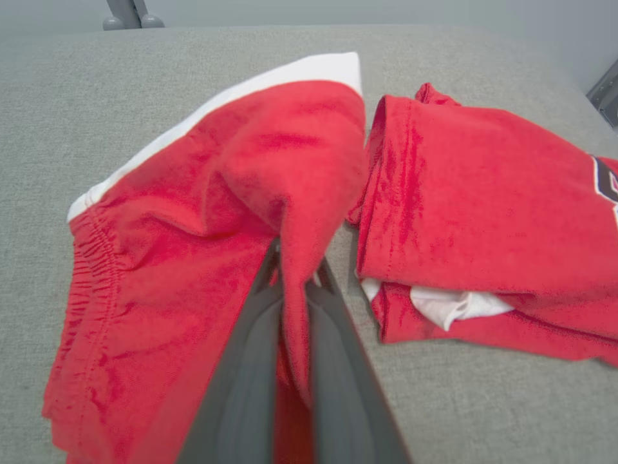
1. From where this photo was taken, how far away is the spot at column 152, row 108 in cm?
23.4 centimetres.
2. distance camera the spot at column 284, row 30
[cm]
31.3 centimetres.
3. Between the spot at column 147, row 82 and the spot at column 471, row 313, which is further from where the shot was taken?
The spot at column 147, row 82.
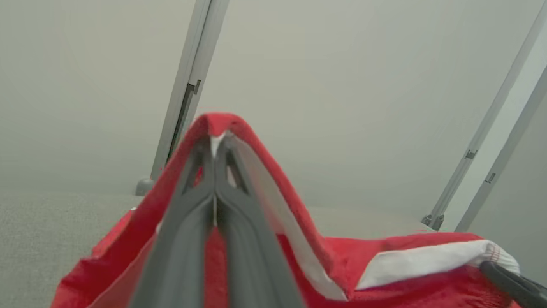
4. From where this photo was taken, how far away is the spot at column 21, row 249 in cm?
27.5 centimetres.
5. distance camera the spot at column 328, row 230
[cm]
55.0 centimetres.
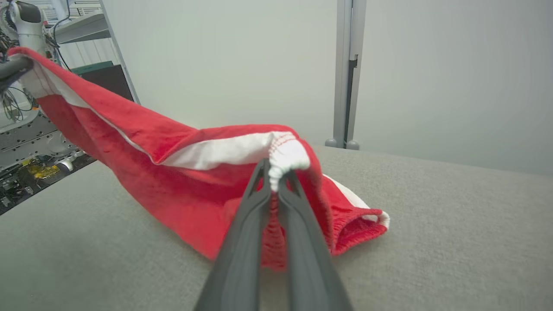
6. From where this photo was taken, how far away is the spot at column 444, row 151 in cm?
57.5 centimetres.
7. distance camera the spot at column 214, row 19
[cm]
69.8 centimetres.
